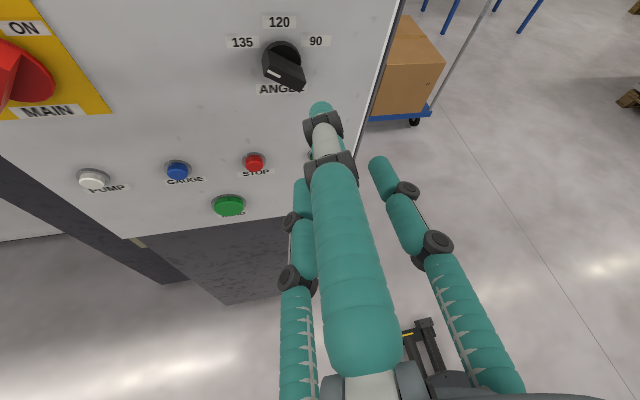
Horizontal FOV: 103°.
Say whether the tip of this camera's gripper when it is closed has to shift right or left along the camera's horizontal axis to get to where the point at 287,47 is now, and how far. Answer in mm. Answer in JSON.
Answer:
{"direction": "left", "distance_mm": 38}

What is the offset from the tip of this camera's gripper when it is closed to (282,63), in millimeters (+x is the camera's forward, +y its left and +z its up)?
(34, 42, 89)

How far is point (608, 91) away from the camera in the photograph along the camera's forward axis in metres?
2.638

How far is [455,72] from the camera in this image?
8.408ft

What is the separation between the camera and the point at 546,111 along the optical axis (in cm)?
235.7

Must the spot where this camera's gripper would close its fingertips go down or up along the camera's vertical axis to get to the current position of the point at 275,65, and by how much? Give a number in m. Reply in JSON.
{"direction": "up", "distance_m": 0.082}

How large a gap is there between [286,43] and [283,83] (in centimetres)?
3.1

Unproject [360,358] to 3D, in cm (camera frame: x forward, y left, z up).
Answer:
(4.5, -0.7, -2.8)

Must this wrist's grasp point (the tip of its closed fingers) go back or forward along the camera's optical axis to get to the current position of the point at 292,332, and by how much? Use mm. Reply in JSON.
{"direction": "back", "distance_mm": 61}

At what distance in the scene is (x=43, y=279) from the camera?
125.2cm

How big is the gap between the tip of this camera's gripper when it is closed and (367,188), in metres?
1.573

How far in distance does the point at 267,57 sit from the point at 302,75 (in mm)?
32

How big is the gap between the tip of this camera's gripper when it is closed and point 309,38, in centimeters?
12.1

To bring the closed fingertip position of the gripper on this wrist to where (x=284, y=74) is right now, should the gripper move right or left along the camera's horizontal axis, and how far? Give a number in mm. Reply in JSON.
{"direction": "left", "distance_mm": 40}

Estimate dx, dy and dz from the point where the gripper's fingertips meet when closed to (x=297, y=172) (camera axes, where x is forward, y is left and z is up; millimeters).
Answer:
(194, 44, 17)

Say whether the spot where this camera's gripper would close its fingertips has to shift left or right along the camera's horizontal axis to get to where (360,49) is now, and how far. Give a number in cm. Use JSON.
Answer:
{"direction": "right", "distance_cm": 2.5}

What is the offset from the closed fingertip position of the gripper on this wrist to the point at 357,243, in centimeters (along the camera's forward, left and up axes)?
(-11.4, 0.3, -3.3)

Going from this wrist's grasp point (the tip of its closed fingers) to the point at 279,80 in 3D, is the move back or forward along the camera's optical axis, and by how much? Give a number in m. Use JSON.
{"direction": "forward", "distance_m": 0.034}

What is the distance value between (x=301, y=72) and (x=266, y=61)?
32mm

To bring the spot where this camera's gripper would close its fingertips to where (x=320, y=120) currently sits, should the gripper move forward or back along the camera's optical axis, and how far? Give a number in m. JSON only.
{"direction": "back", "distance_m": 0.052}
